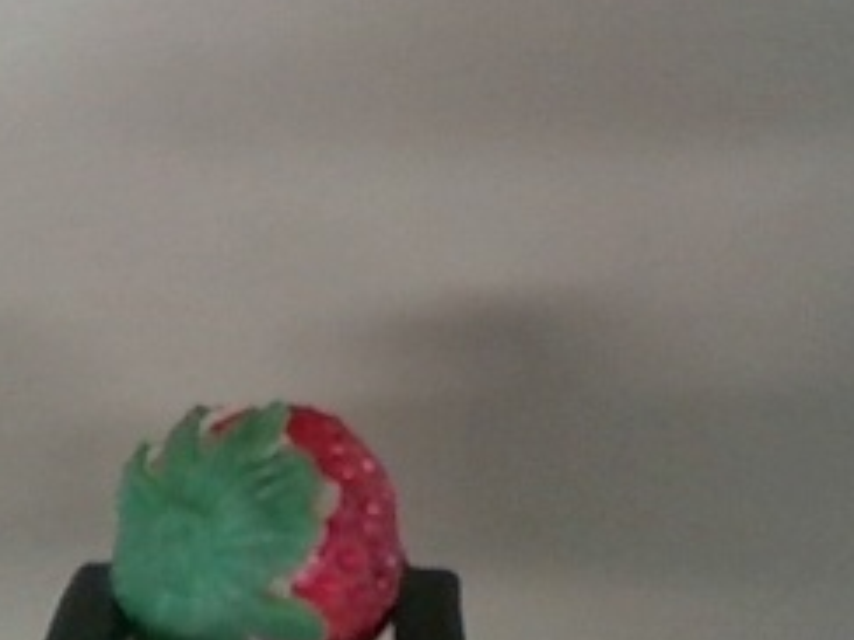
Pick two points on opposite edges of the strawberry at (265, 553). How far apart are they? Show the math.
Real span: about 3.1 cm
Edge pixels: (115, 567), (401, 542)
Span in the image = sqrt((401 - 115)^2 + (567 - 542)^2) = 287 px
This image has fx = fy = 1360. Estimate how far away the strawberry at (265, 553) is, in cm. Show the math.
Depth = focal length * real span / span in the image = 1360 * 3.1 / 287 = 14.7 cm
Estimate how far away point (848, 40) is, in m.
0.22
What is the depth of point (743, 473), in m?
0.24
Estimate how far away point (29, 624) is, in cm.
24.6
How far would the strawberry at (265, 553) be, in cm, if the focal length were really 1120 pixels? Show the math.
Depth = focal length * real span / span in the image = 1120 * 3.1 / 287 = 12.1 cm
